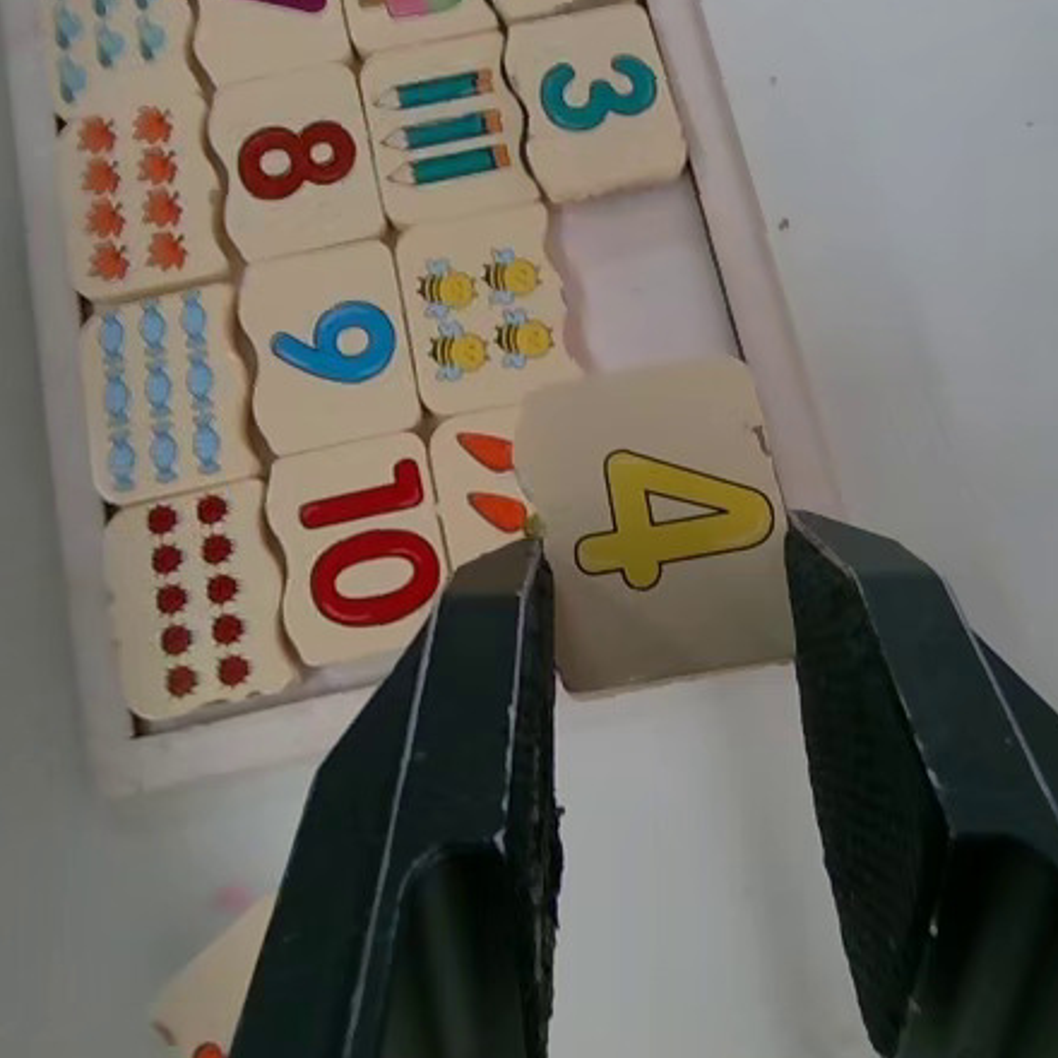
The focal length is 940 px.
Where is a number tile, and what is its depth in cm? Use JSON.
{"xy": [323, 321], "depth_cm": 16.3}
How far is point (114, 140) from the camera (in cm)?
17.0
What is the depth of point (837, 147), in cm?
16.9
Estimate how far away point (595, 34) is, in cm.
17.1
